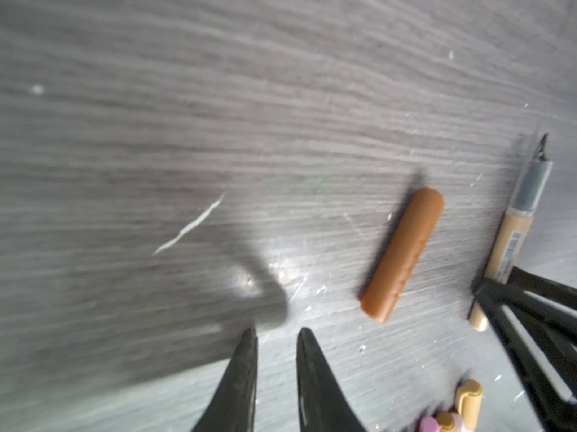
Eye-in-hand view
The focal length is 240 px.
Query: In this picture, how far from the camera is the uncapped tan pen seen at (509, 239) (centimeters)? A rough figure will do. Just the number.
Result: 15
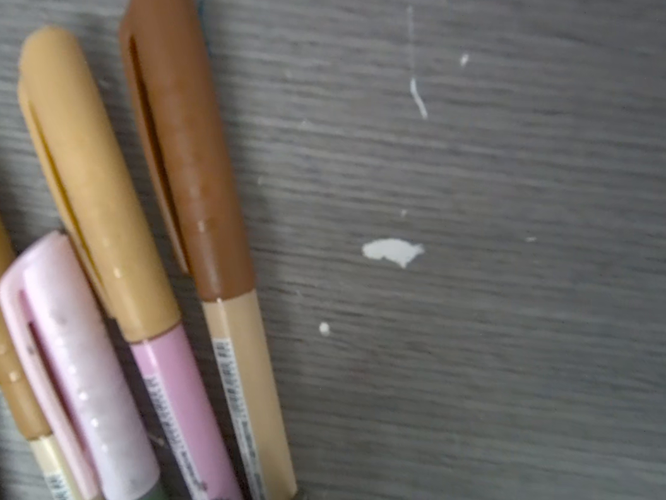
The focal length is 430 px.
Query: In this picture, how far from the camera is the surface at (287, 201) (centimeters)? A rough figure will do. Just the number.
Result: 9
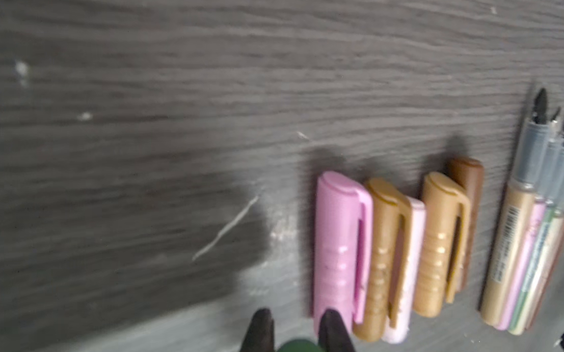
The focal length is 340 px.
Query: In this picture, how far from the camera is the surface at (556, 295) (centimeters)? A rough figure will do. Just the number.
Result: 25
